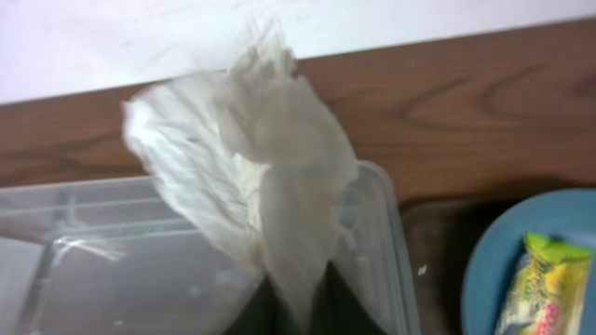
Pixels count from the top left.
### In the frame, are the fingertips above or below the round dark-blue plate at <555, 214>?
Below.

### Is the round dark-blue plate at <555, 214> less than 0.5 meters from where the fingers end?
Yep.

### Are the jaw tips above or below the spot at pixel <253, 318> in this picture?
Above.

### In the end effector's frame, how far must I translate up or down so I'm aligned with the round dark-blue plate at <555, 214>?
Down: 0.065 meters.

